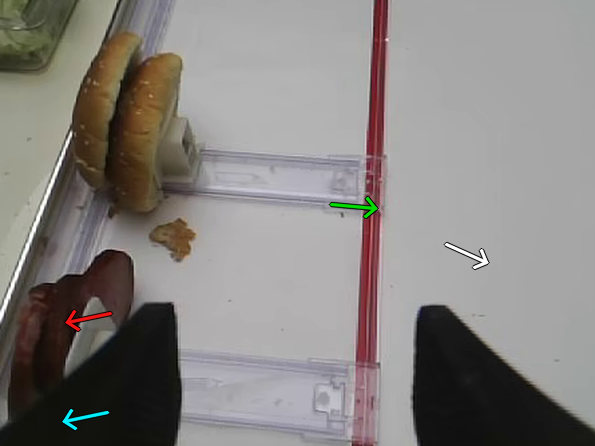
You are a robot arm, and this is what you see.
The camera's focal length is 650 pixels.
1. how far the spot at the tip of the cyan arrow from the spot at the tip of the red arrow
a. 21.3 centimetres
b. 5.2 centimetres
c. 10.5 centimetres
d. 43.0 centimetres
a
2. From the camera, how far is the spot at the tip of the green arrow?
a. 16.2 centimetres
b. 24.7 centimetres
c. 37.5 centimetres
c
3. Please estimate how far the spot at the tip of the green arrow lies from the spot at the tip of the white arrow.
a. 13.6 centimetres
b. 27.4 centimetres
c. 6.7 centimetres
c
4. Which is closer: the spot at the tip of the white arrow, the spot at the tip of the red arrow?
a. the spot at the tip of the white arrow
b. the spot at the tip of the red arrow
b
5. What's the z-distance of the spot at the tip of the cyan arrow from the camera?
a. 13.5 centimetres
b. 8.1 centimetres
b
